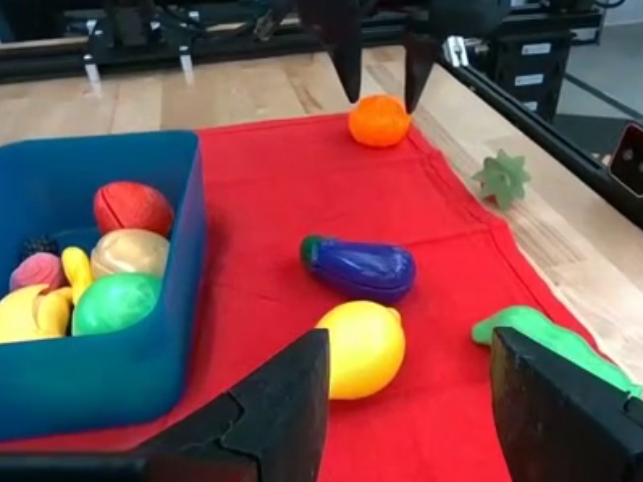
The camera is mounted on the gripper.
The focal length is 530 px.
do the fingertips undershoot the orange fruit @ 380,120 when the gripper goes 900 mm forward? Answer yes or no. No.
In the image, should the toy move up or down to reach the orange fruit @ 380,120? Up.
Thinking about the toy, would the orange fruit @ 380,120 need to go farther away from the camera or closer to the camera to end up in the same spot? Closer.
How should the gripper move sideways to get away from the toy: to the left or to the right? Right.
